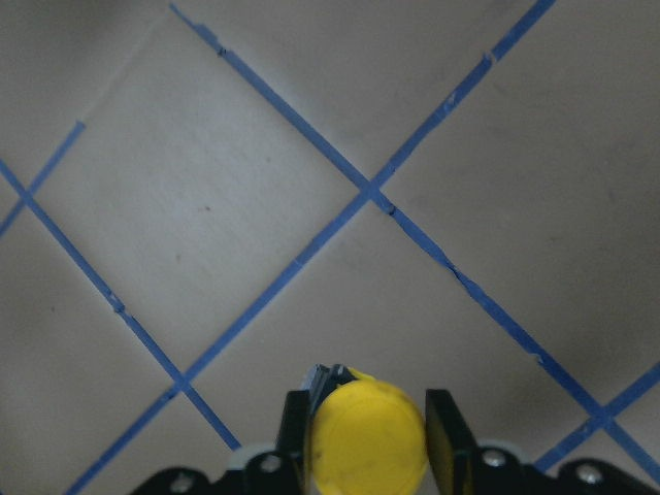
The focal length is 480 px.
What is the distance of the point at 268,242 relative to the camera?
384 millimetres

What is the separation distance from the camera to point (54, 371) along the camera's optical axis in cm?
42.8

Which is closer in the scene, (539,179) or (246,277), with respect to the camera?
(539,179)

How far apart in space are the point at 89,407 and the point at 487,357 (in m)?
0.339

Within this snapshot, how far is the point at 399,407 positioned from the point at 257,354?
10.06 inches

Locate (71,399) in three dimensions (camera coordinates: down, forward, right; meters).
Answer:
(0.135, 0.424, -0.231)

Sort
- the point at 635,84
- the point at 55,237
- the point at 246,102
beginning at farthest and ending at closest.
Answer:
the point at 55,237, the point at 246,102, the point at 635,84

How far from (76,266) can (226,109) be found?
0.631 ft

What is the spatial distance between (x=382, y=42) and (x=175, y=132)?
0.602ft

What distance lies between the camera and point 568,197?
1.099ft

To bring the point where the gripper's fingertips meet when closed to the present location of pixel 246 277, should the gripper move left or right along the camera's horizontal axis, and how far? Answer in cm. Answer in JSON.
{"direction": "left", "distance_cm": 8.1}

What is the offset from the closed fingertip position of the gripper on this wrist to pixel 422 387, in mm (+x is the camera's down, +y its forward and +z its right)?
(46, 195, 55)

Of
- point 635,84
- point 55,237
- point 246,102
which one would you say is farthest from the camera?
point 55,237

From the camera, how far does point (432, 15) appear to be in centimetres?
35.7

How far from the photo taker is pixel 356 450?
14.0 centimetres

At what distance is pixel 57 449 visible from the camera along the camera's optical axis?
0.427 metres

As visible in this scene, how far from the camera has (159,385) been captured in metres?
0.404

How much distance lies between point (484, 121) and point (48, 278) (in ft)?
1.286

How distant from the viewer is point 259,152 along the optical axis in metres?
0.387

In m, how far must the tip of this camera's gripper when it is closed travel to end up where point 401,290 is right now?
0.205

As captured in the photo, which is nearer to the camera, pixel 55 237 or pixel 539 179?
pixel 539 179

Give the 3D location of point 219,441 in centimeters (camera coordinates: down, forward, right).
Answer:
(15.9, 39.1, -9.2)

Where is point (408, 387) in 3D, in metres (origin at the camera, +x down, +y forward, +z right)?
(0.104, 0.357, 0.057)

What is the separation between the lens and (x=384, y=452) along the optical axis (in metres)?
0.140

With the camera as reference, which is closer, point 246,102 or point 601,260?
point 601,260

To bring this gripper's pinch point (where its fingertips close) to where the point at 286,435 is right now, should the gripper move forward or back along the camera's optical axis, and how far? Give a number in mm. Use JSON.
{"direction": "back", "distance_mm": 32}

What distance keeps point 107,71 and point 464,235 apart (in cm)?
33.4
